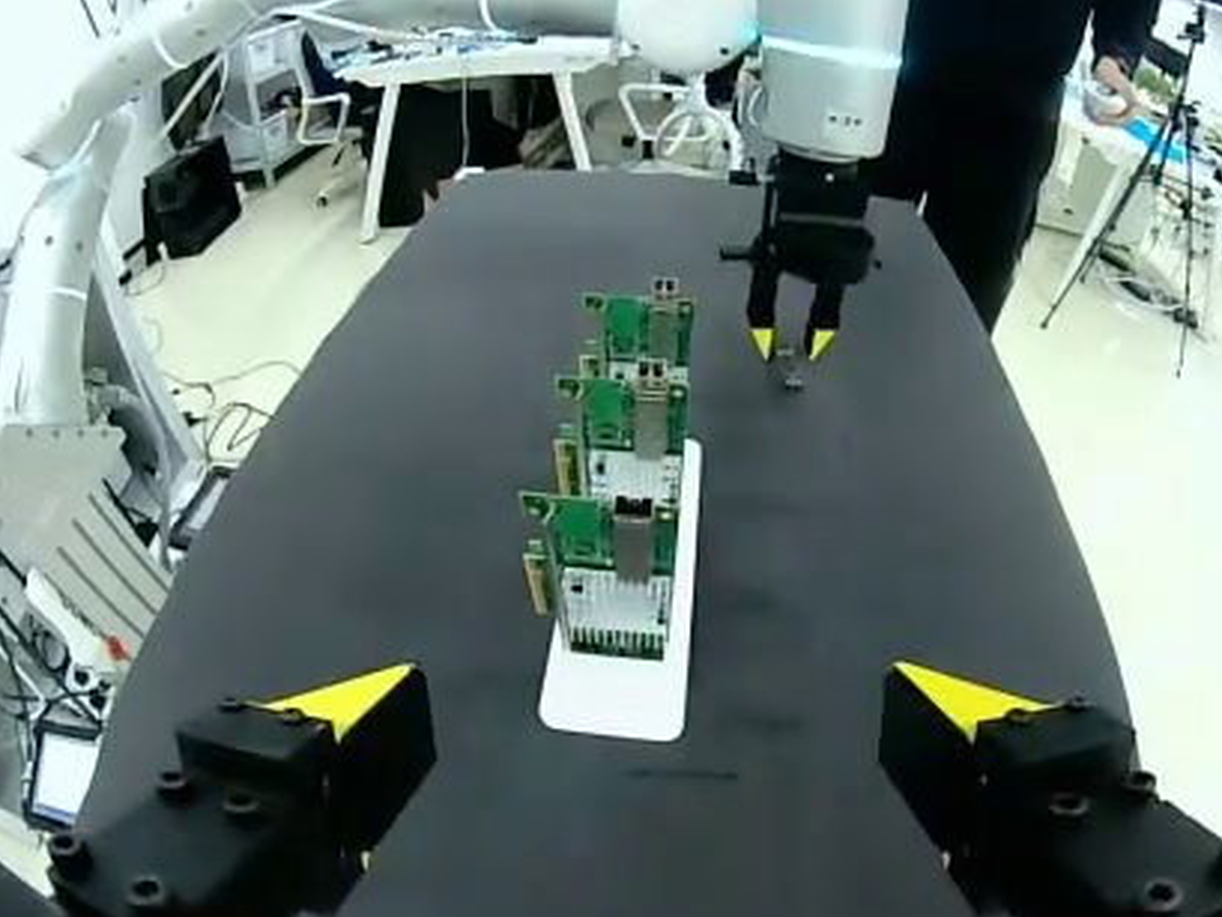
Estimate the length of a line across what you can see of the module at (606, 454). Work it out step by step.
Actual size ≈ 19.4 cm
Edge pixels: (589, 651), (620, 297)
Size in pixels = sqrt((620 - 589)^2 + (651 - 297)^2) = 355 px
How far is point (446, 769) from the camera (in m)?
0.297
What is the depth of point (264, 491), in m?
0.427
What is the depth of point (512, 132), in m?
2.394
